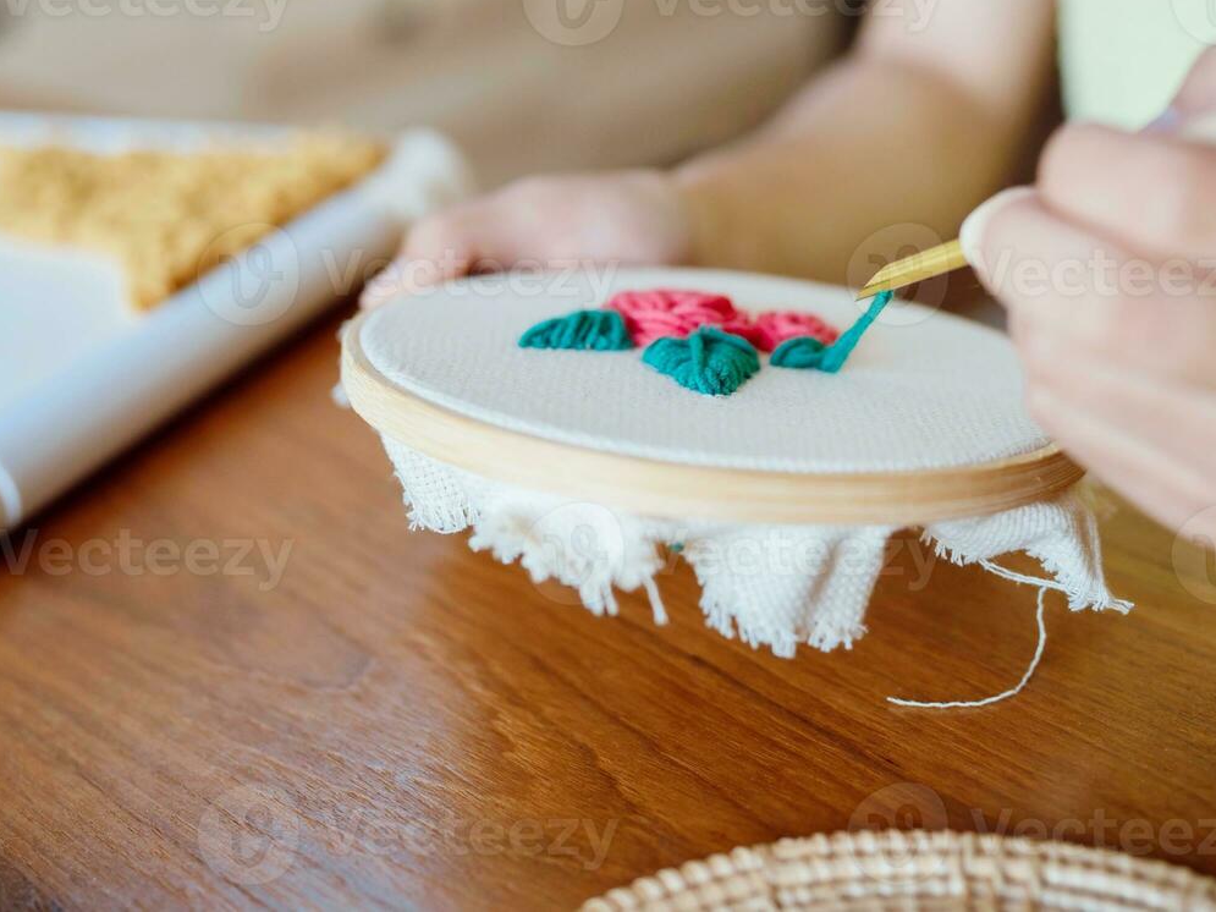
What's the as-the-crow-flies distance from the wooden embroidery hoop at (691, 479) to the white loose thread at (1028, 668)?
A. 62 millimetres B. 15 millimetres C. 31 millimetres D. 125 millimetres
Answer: D. 125 millimetres
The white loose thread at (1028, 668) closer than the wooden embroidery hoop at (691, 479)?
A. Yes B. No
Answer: B. No
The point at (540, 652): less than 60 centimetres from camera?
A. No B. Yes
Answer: B. Yes
